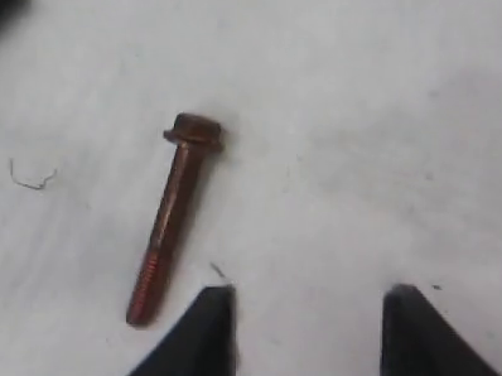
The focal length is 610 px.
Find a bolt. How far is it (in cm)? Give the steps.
Position in the image: (179, 215)
Opposite edges: (157, 313), (197, 115)
Apparent size = √((197 - 157)² + (313 - 115)²) = 202 px
Physical size ≈ 6.5 cm
Depth = focal length · physical size / apparent size = 610 · 6.5 / 202 = 19.6 cm
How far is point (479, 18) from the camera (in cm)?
18.2
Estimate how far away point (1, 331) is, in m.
0.210
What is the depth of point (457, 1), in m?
0.182
